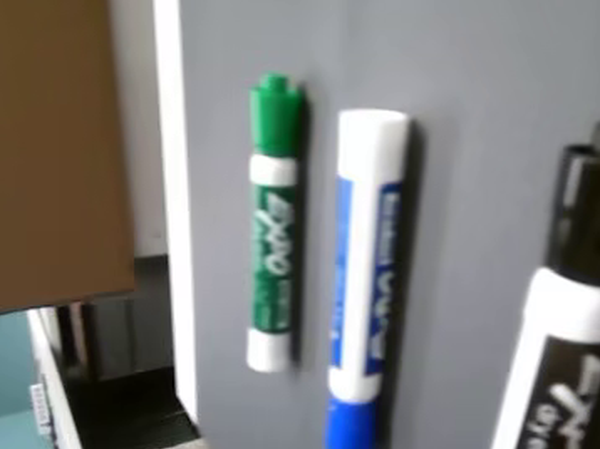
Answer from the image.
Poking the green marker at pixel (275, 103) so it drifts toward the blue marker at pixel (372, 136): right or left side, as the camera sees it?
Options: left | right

left

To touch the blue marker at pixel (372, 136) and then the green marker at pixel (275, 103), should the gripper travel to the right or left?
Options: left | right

left

